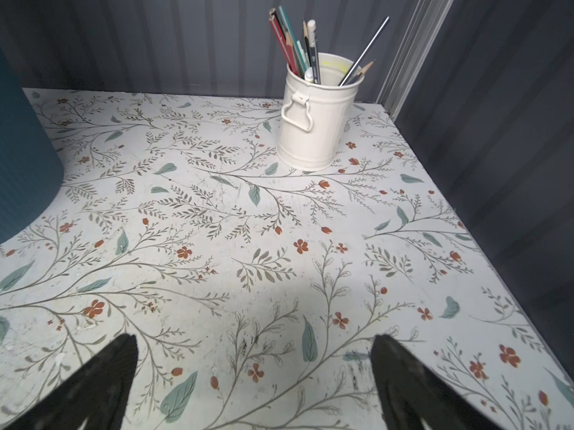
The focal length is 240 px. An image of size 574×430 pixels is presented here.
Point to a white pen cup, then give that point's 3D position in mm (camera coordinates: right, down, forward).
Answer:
(314, 123), at (31, -105, 299)

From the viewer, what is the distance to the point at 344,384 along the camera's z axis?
20.2cm

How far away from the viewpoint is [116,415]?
2.94 inches

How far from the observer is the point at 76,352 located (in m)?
0.177

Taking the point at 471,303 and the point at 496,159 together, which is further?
the point at 496,159

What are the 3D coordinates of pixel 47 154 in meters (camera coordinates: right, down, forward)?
(-0.285, -0.068, 0.250)

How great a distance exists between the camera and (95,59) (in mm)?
404

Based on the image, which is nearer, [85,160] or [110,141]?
[85,160]

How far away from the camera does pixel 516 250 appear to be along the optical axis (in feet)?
1.087

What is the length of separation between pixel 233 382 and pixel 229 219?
0.155 meters

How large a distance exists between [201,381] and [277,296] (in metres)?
0.091

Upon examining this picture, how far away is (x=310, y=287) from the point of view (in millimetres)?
248

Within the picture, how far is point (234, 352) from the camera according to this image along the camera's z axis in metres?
0.200

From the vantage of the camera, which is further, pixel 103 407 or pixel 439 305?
pixel 439 305

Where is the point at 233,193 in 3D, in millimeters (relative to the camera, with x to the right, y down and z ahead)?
(-72, -26, 308)

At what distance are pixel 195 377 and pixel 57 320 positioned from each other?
0.132 m

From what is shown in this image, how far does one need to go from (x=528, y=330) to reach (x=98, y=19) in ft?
2.261

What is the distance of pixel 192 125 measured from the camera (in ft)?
1.270
